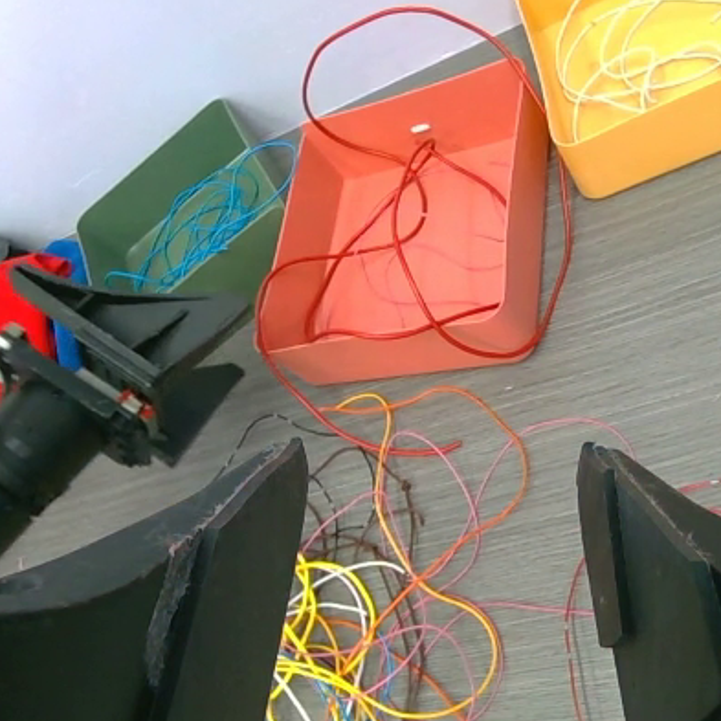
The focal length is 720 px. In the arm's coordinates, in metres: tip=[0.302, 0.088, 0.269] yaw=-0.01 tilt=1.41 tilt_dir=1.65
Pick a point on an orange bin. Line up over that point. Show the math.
Orange bin: pixel (613, 147)
Spot straight below the gripper: (688, 649)
Error right in the picture ≈ 0.009 m (measured parallel to the ground, though from here the point appears left of the landing spot)
Error up in the picture ≈ 0.282 m
Picture right, in the arm's axes = (cos(yaw), sin(yaw)) = (cos(-0.01), sin(-0.01)) = (1.000, -0.010)
Picture up, in the arm's axes = (-sin(yaw), cos(yaw)) = (0.010, 1.000)
Move = error right × picture right + error up × picture up = 0.009 × (1.000, -0.010) + 0.282 × (0.010, 1.000) = (0.012, 0.282) m
New position = tip + move = (0.302, 0.088) + (0.012, 0.282) = (0.314, 0.370) m
Length of the move = √(0.012² + 0.282²) = 0.282 m
Lined up before the move (within 0.02 m)? 0.282 ≥ 0.02, so no
